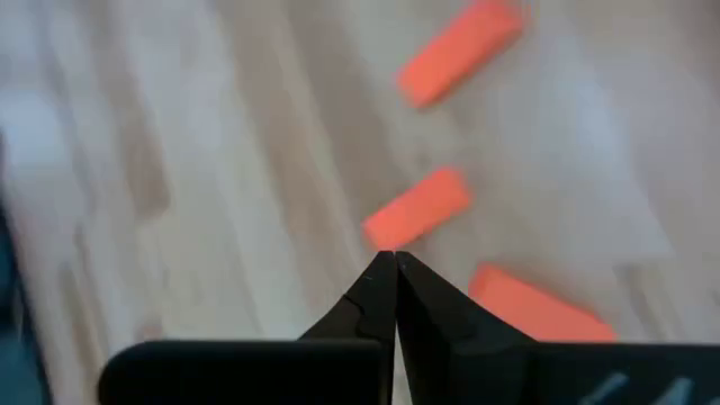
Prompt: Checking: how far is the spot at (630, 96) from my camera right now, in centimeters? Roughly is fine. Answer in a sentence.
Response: Along the camera's viewing axis, the spot at (630, 96) is 15 centimeters out.

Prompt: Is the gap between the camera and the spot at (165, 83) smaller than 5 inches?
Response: No.

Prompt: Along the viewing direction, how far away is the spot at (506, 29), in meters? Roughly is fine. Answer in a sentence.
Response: Looking through the camera, the spot at (506, 29) is about 0.16 meters away.

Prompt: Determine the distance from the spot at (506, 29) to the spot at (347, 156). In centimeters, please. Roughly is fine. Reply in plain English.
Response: Straight-line distance, the spot at (506, 29) to the spot at (347, 156): 10 centimeters.

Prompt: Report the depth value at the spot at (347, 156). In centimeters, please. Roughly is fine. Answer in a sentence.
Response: The z-distance from the camera to the spot at (347, 156) is 20 centimeters.

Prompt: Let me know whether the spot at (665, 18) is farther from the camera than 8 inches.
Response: No.

